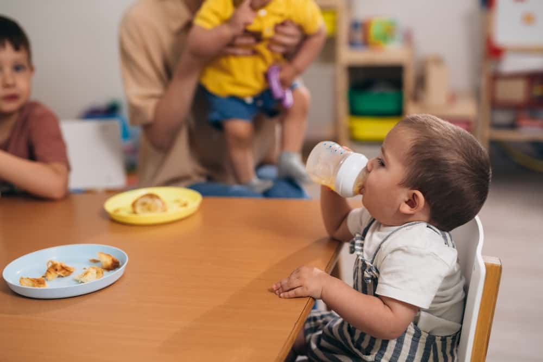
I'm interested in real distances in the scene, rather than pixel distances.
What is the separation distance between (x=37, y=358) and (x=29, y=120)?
1.01 metres

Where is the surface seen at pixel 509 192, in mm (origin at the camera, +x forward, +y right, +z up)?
(3240, 1334, -67)

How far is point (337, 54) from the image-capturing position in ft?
11.8

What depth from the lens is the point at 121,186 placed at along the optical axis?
2100 millimetres

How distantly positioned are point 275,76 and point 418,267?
0.92 m

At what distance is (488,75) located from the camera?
3.43 m

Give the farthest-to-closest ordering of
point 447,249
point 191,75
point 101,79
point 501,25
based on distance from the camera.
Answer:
1. point 101,79
2. point 501,25
3. point 191,75
4. point 447,249

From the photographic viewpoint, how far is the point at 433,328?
0.92 metres

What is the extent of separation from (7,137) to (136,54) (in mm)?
425

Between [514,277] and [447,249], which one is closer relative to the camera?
[447,249]

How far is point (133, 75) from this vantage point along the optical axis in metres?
1.72

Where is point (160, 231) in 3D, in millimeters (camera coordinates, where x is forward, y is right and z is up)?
(1145, -220, -100)

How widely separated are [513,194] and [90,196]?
2542 millimetres

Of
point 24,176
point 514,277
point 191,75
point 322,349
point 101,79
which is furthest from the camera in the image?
point 101,79

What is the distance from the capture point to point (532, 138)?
3.27m

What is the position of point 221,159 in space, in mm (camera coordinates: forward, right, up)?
(1821, -159, 67)

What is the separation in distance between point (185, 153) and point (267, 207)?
1.72 feet

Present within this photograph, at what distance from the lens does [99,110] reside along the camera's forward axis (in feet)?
12.2

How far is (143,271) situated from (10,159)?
611 millimetres

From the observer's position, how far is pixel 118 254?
99cm

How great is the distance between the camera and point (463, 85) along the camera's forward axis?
146 inches

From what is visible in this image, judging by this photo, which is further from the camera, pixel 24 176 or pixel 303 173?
pixel 303 173

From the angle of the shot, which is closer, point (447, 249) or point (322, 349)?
point (447, 249)
